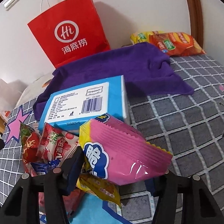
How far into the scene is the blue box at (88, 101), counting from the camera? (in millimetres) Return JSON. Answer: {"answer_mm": 161}
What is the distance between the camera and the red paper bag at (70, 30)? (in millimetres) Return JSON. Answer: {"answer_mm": 281}
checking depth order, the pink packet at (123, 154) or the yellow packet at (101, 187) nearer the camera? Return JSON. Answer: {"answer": "pink packet"}
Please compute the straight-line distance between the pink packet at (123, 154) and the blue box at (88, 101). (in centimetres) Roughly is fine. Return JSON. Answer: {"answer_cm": 11}
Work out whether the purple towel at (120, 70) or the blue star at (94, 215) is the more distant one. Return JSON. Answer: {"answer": "purple towel"}
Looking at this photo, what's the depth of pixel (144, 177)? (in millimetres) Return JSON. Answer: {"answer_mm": 60}
